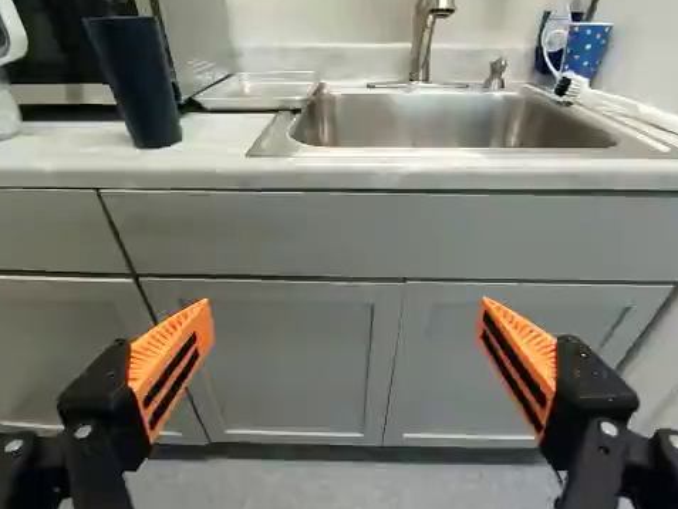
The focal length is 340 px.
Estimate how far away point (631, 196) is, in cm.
42.9
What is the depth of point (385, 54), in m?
0.84
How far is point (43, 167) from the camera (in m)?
0.44
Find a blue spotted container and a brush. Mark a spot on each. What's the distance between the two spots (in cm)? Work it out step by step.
Blue spotted container: pixel (590, 37), depth ~ 68.2 cm
Brush: pixel (574, 90), depth ~ 63.3 cm
Gap across the image ~ 15.1 cm
Depth gap = 68.2 - 63.3 = 4.9 cm
Straight-line distance = sqrt(gap across the image**2 + depth gap**2) = sqrt(15.1**2 + 4.9**2) = 15.9 cm
